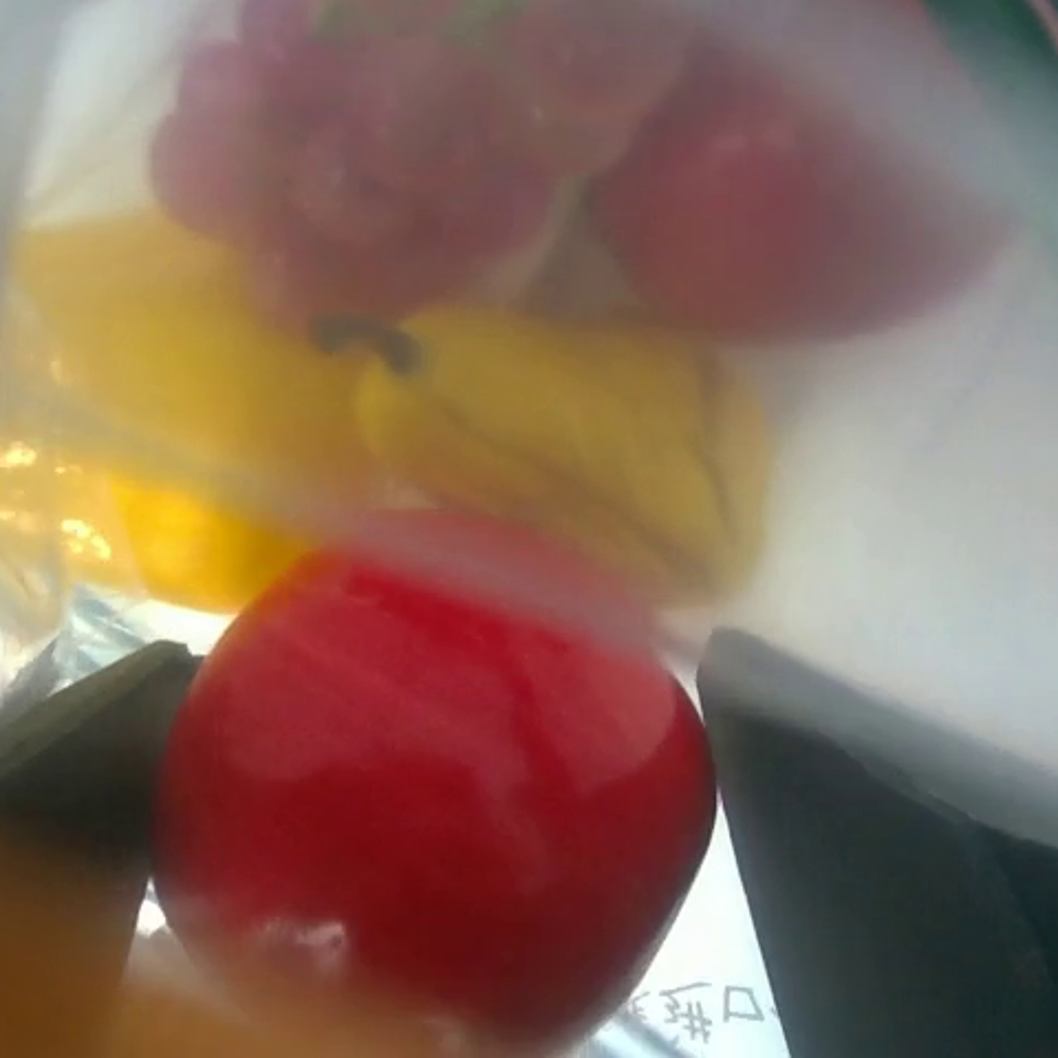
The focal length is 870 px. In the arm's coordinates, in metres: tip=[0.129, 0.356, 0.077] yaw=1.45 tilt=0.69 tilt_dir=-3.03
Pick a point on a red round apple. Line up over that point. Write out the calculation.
Red round apple: at (437, 799)
Spot straight below the gripper: (443, 653)
Error right in the image ≈ 0.008 m
Error up in the image ≈ -0.002 m
Image right, in the arm's axes = (cos(yaw), sin(yaw)) = (cos(1.45), sin(1.45)) = (0.121, 0.993)
Image up, in the arm's axes = (-sin(yaw), cos(yaw)) = (-0.993, 0.121)
Move = error right × image right + error up × image up = 0.008 × (0.121, 0.993) + (-0.002) × (-0.993, 0.121) = (0.003, 0.008) m
Goal = tip + move = (0.129, 0.356) + (0.003, 0.008) = (0.132, 0.364) m
Length of the move = √(0.003² + 0.008²) = 0.009 m
Lined up to begin with (within 0.02 m)? 0.009 < 0.02, so yes
